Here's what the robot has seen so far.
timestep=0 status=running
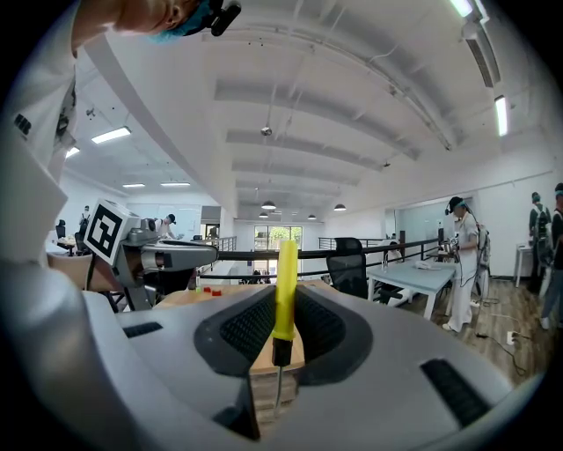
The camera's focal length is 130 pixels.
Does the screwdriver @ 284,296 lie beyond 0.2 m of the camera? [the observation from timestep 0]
no

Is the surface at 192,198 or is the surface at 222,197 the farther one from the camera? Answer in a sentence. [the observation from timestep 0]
Between the surface at 192,198 and the surface at 222,197, the greater distance from the camera belongs to the surface at 192,198.

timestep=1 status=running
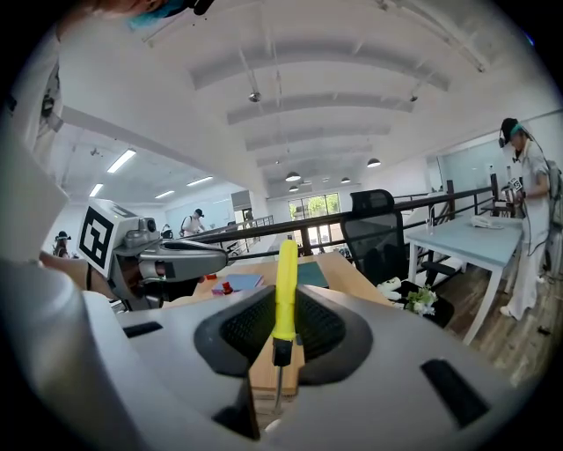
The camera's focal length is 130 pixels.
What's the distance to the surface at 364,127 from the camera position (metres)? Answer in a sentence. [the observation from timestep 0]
Looking through the camera, the surface at 364,127 is about 2.43 m away.

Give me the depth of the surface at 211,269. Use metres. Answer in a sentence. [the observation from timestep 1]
From where the picture was taken, the surface at 211,269 is about 0.15 m away.

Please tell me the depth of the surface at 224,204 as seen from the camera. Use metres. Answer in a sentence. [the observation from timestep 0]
The distance from the camera to the surface at 224,204 is 4.42 m.

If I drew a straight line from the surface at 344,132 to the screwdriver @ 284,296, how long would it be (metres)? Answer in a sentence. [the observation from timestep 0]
A string stretched from the surface at 344,132 to the screwdriver @ 284,296 would measure 3.94 m.

